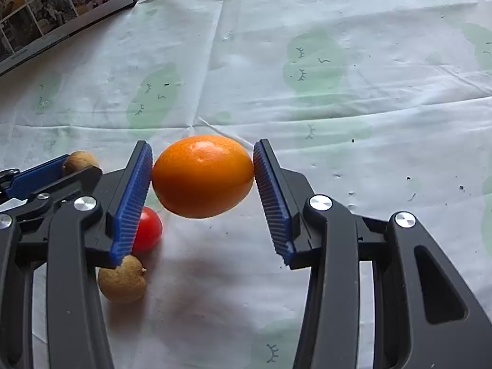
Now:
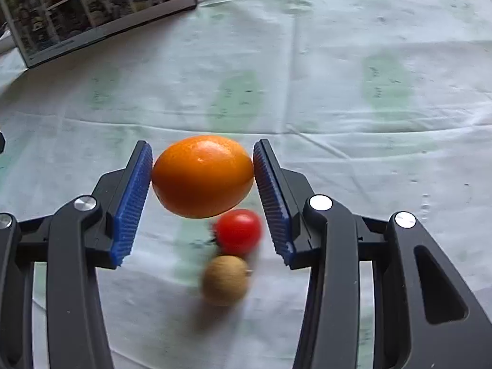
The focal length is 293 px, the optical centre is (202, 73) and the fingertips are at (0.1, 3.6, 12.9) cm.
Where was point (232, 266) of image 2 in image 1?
[129, 265]
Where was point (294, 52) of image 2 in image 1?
[216, 40]
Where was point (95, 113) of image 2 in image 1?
[38, 118]
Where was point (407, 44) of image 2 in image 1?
[345, 18]
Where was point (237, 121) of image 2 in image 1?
[153, 116]
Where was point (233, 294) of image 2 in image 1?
[126, 293]
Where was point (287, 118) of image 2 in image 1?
[200, 110]
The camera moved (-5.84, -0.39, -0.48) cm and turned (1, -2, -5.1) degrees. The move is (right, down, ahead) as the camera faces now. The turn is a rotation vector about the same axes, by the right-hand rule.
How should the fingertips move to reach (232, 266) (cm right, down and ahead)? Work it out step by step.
In image 1: (129, 265)
Lens distortion: too large to triangulate
Depth ≈ 12.2 cm
Right of the camera ≈ 1.5 cm
Down from the camera ≈ 9.6 cm
From the fingertips = (right, down, depth) - fingertips = (1.5, 9.6, 12.2) - (0.1, 3.6, 12.9) = (1.4, 6.0, -0.7) cm
Between the fingers? no
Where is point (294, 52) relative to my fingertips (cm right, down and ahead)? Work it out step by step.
In image 1: (216, 40)
Lens distortion: small
Without the rotation = (216, 40) rotated by (-1, 2, 5.1) degrees = (229, 47)
Shift in x = 229 - 294 = -65 px
Pixels from centre = 229 - 202 = 27 px
Depth = (focal length × move right - pixels from centre × move ahead) / shift = (293 × (-5.84) - 27 × (-0.48)) / (-65) = (-1711.12 - (-12.96)) / (-65) = -1698.16 / (-65) = 26.1 cm
Right of the camera ≈ 8.5 cm
Down from the camera ≈ -1.9 cm
From the fingertips = (right, down, depth) - fingertips = (8.5, -1.9, 26.1) - (0.1, 3.6, 12.9) = (8.4, -5.5, 13.2) cm
Between the fingers? no
